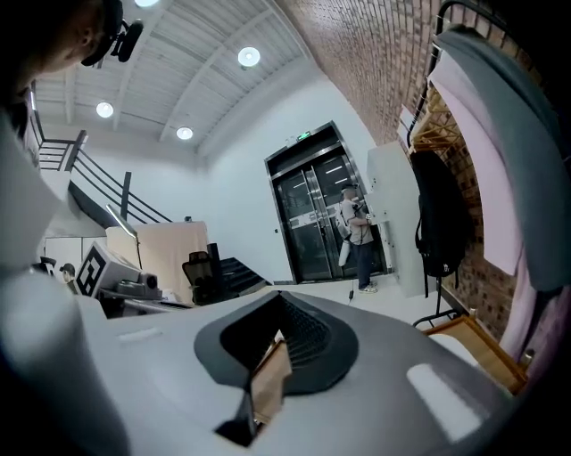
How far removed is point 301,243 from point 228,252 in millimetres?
2395

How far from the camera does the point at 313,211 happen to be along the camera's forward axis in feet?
9.33

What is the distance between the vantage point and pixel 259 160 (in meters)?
3.35

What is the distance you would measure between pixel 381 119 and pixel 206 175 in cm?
549.2

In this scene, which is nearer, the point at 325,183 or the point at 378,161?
the point at 378,161

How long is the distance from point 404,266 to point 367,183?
155.7 centimetres

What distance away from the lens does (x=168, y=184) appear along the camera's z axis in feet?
11.35

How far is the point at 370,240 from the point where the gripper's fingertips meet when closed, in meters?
2.09

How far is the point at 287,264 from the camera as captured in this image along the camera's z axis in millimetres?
3031

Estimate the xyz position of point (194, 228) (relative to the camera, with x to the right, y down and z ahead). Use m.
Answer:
(-1.746, 0.080, 2.340)

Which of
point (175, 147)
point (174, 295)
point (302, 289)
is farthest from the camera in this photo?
point (175, 147)

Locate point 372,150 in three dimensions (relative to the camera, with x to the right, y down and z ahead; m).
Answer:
(1.075, -0.894, 1.346)

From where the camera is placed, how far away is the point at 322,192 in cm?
274.3

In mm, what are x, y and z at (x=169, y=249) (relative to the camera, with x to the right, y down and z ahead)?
(-2001, 449, 1934)

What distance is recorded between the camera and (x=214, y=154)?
172.78 inches

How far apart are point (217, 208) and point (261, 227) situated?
2002 mm

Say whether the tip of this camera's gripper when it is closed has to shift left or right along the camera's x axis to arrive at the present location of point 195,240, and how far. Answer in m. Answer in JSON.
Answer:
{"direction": "left", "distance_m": 1.680}

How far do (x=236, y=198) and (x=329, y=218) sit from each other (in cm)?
265.1

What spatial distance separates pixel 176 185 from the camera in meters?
3.69

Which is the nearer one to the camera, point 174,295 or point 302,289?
point 174,295

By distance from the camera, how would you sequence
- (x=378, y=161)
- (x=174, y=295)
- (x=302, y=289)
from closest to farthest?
(x=378, y=161) < (x=174, y=295) < (x=302, y=289)

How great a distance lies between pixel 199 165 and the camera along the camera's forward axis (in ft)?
15.17

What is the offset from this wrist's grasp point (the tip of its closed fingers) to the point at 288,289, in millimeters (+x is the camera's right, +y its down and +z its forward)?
(111, 1385, 2709)

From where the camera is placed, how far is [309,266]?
9.479 feet

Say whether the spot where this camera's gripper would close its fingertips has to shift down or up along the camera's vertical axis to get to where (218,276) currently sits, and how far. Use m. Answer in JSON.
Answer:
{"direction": "down", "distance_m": 0.838}

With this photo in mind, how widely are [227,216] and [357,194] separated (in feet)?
11.63

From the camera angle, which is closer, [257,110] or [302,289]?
[302,289]
